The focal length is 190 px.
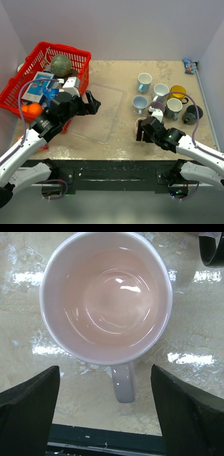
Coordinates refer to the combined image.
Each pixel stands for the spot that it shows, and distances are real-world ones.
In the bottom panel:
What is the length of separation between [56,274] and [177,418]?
114 mm

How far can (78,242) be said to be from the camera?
12.1 centimetres

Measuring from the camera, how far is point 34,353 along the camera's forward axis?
23.6 centimetres

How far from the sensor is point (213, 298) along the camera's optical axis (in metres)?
0.194

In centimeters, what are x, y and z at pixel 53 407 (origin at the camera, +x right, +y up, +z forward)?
(-4.1, -4.4, 13.2)

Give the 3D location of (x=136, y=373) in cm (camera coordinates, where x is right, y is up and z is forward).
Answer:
(2.8, -3.4, 22.1)

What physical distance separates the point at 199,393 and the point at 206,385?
13.9cm

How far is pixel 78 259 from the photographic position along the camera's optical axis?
0.132 m

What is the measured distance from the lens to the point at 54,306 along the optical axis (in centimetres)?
13.5

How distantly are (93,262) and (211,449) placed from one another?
13.2cm

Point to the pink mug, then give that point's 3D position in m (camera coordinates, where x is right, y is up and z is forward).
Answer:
(106, 305), at (-0.006, 0.041, 0.203)

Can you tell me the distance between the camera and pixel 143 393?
22.4 centimetres

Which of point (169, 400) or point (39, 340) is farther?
point (39, 340)

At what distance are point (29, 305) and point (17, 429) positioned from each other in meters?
0.177

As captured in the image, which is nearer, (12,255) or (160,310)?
(160,310)

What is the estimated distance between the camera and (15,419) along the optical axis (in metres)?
0.077

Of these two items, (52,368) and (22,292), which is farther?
(22,292)

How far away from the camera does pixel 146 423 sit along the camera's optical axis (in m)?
0.231
